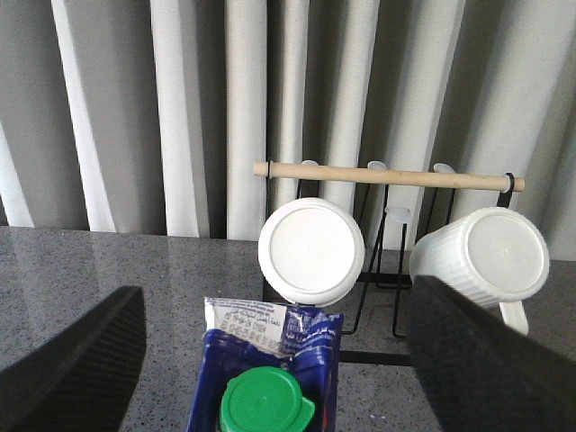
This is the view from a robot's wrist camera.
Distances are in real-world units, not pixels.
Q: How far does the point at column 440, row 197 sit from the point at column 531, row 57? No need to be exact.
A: Looks like 18 centimetres.
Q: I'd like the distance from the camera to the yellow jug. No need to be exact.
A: I don't see the yellow jug anywhere in the frame.
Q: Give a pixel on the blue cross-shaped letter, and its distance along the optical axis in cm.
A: I can't find the blue cross-shaped letter in this picture.
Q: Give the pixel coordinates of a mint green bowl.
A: I don't see a mint green bowl.
